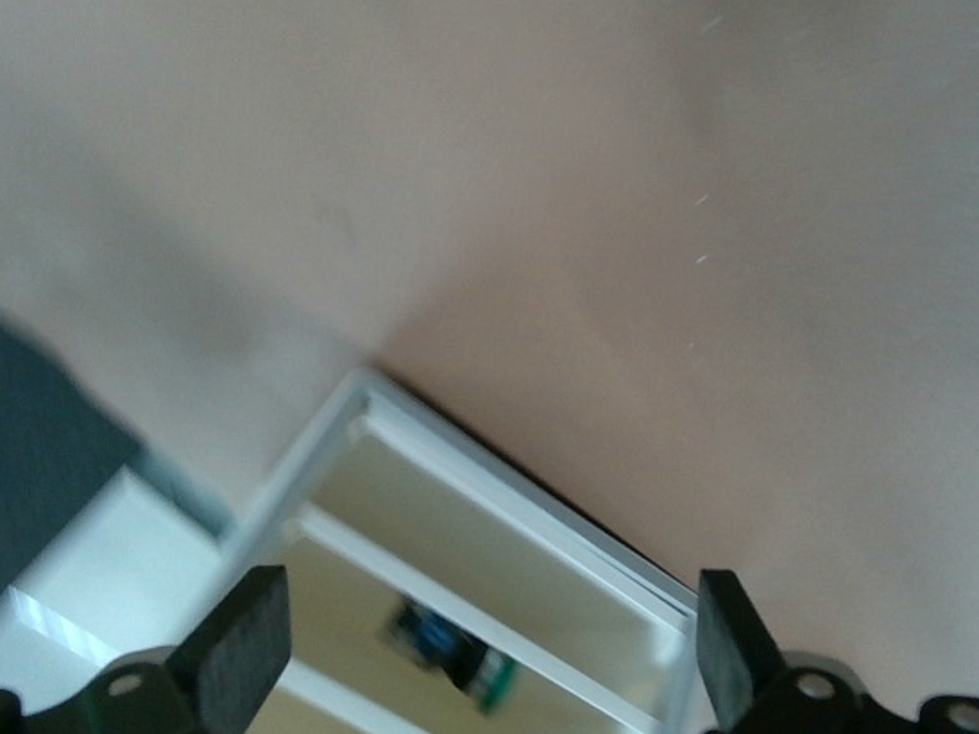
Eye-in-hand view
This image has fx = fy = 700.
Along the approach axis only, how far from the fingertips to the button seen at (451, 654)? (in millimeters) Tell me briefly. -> About 224 millimetres.
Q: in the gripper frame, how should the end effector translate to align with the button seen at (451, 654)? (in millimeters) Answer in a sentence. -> You'd go 39 millimetres to the left and 137 millimetres down.
